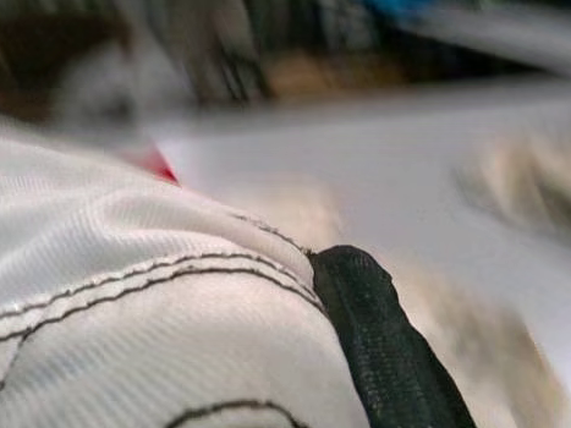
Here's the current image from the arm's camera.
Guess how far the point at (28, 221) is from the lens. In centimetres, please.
7.8 centimetres
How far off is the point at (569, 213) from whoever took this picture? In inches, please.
14.5 inches
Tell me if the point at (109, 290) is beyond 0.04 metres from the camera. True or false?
true
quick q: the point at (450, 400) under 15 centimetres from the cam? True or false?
true
